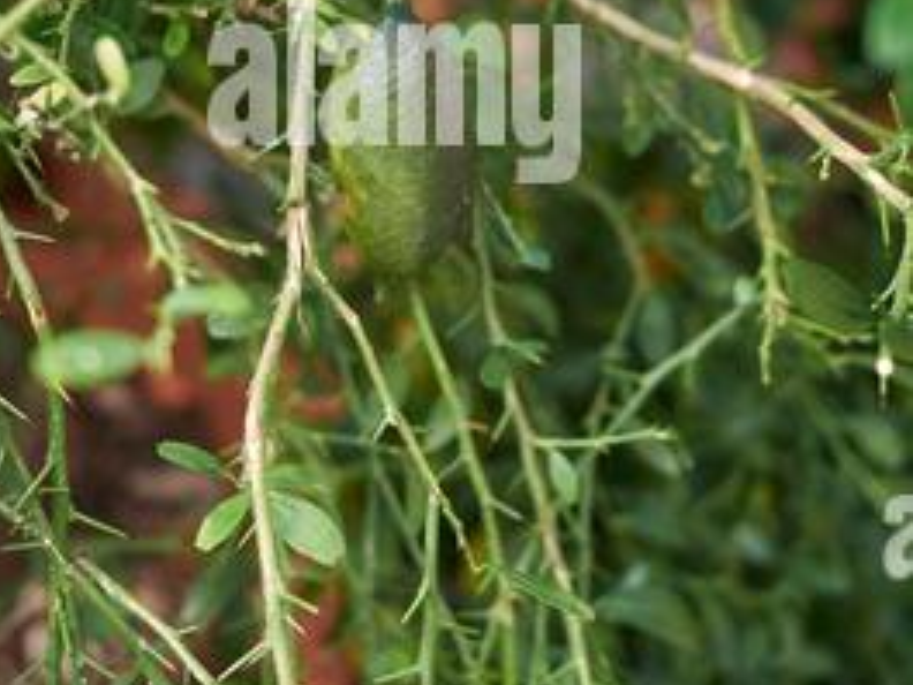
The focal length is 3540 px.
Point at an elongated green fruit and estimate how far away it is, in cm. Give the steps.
Pixel: (399, 171)
Endpoints: (392, 12), (409, 278)
Apparent span = √((409 − 392)² + (278 − 12)²) = 267 px
Actual span ≈ 6.6 cm
Distance from the camera = focal length × actual span / apparent span = 3540 × 6.6 / 267 = 87.5 cm
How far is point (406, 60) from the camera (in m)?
0.873
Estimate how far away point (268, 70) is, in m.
0.940
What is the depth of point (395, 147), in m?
0.867
